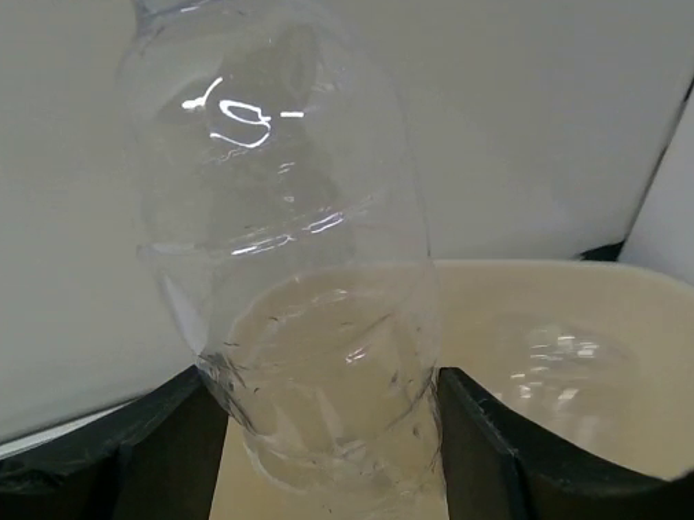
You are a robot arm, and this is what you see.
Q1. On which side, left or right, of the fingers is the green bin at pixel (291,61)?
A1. not in the image

